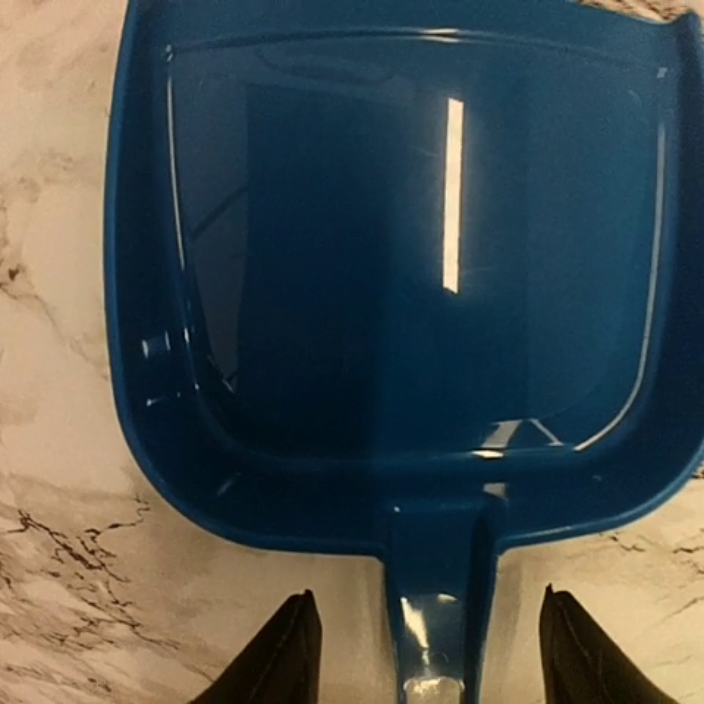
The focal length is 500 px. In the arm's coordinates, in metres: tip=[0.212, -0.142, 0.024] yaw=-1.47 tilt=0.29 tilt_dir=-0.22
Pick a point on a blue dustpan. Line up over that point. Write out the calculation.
Blue dustpan: pixel (421, 263)
Where the gripper would land: (430, 619)
Gap right in the picture ≈ 0.001 m
Gap up in the picture ≈ 0.071 m
Picture right, in the arm's axes = (cos(yaw), sin(yaw)) = (cos(-1.47), sin(-1.47)) = (0.101, -0.995)
Picture up, in the arm's axes = (-sin(yaw), cos(yaw)) = (0.995, 0.101)
Move = gap right × picture right + gap up × picture up = 0.001 × (0.101, -0.995) + 0.071 × (0.995, 0.101) = (0.071, 0.006) m
Target = tip + move = (0.212, -0.142) + (0.071, 0.006) = (0.283, -0.136) m
Distance to move = √(0.071² + 0.006²) = 0.071 m
Lined up before moving (within 0.02 m)? 0.071 ≥ 0.02, so no
